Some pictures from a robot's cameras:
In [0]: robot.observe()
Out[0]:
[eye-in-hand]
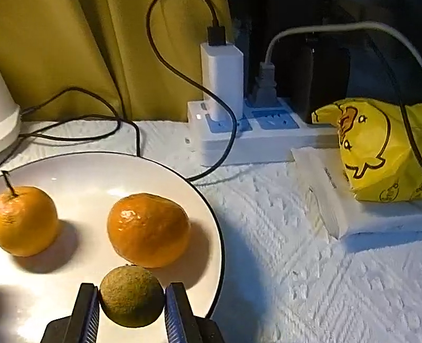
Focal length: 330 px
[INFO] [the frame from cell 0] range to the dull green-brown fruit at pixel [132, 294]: 105 mm
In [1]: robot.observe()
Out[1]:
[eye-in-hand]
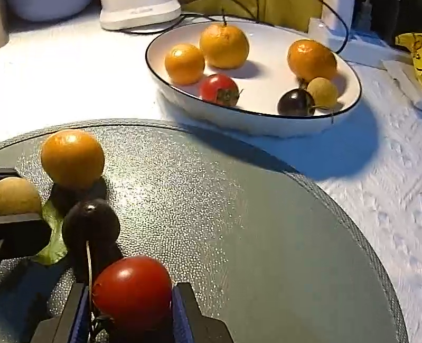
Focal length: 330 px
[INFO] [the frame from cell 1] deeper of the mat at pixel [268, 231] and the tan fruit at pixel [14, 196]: the mat
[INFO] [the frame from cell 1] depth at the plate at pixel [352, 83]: 249 mm
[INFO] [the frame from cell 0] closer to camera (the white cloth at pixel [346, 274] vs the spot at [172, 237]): the spot at [172, 237]
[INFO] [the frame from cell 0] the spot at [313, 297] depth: 166 mm
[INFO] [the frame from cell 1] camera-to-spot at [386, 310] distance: 135 mm
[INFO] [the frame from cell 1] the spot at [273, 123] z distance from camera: 194 mm
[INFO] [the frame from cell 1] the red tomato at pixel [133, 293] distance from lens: 105 mm
